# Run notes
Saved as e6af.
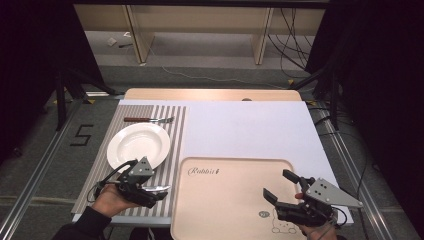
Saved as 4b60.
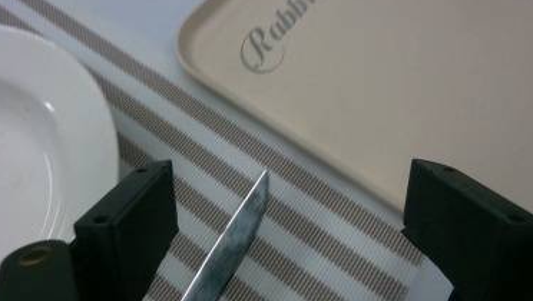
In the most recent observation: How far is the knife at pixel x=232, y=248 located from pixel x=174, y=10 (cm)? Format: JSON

{"value_cm": 17.9}

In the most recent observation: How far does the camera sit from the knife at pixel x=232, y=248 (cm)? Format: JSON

{"value_cm": 15.2}

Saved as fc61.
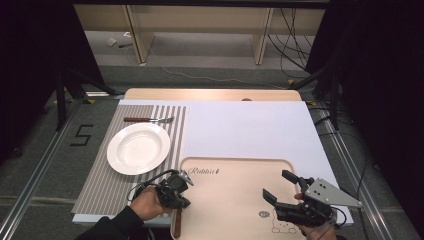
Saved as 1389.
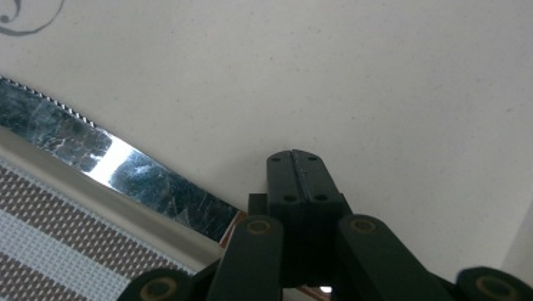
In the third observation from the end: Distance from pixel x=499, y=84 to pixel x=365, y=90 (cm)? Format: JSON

{"value_cm": 8.5}

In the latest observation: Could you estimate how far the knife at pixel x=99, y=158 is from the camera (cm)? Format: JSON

{"value_cm": 10.4}

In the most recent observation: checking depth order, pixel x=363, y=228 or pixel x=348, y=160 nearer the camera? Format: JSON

{"value": "pixel x=363, y=228"}

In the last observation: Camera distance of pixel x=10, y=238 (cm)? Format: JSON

{"value_cm": 9.9}

